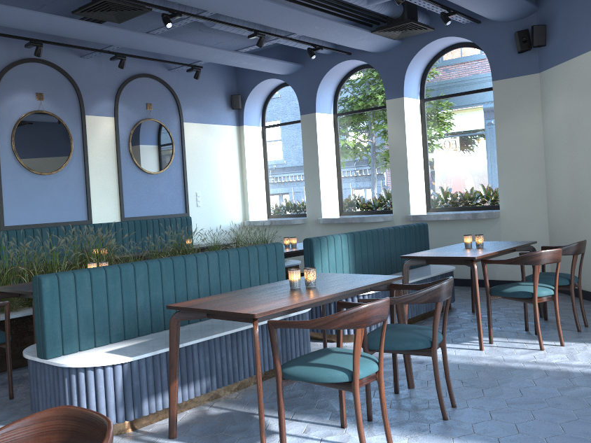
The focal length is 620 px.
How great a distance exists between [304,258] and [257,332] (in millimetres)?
2646

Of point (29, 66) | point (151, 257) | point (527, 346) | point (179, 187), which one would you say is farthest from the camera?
point (179, 187)

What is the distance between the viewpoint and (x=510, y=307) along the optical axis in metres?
6.79

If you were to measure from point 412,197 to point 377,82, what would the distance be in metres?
2.00

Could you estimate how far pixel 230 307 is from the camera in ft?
10.8

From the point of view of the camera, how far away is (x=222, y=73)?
10.7m

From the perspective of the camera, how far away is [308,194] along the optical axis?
33.1 feet

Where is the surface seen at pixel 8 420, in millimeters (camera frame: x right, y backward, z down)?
(-1850, -3996, 1282)

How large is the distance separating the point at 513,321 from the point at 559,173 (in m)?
2.24

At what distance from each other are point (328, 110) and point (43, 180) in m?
4.56

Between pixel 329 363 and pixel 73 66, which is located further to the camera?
pixel 73 66

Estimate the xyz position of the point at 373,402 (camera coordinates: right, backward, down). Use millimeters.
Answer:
(492, -3958, 1139)

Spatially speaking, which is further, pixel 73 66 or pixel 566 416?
pixel 73 66

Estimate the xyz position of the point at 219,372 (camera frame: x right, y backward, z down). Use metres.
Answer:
(-0.51, -4.15, 1.01)

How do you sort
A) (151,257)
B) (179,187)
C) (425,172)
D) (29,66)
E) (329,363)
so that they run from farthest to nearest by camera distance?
(179,187)
(425,172)
(29,66)
(151,257)
(329,363)

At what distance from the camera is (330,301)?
3791 millimetres

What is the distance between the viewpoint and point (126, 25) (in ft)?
28.2

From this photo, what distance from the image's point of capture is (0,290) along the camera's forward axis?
4.81 metres

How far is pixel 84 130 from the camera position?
8583 mm

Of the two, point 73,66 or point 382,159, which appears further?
point 382,159

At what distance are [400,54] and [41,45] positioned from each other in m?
4.82

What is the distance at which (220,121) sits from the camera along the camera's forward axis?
34.9ft

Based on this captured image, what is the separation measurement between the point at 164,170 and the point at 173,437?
6597mm
